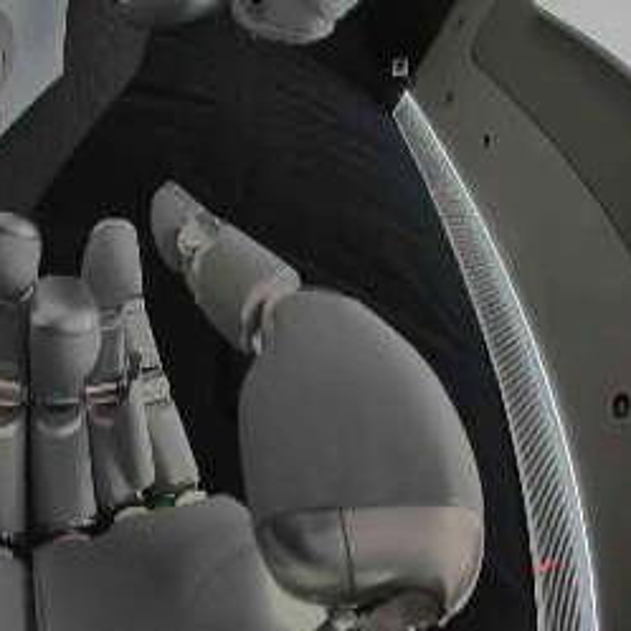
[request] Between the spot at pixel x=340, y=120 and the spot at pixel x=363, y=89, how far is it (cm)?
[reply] 79.0 centimeters.
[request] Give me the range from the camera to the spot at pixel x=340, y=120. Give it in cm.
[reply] 271.1 centimeters.
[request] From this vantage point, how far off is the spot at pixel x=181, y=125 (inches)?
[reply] 70.2 inches.
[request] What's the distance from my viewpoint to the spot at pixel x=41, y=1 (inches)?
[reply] 7.5 inches.
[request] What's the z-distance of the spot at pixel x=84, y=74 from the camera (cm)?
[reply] 36.6 centimeters.
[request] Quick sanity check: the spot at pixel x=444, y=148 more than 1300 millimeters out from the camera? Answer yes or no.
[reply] Yes.
